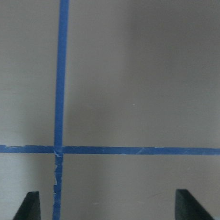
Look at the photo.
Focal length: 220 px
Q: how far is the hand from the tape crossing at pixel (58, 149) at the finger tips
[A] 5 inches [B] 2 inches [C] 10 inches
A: [A] 5 inches
